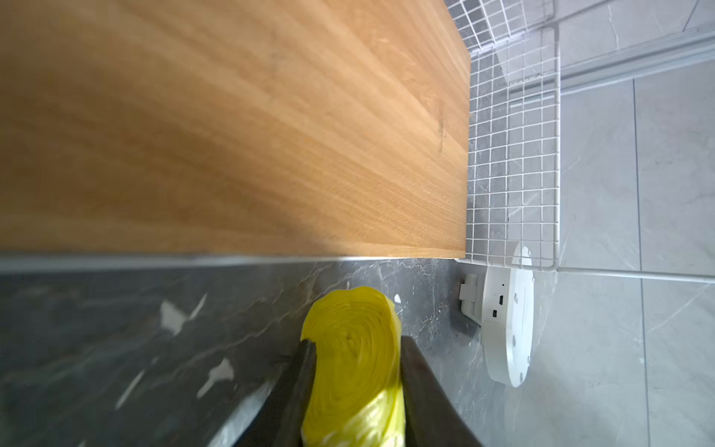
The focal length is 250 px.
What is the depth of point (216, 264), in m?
0.08
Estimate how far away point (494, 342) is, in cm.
21.0
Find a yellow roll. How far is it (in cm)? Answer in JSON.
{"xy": [356, 407], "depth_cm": 7.2}
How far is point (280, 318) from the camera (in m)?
0.10
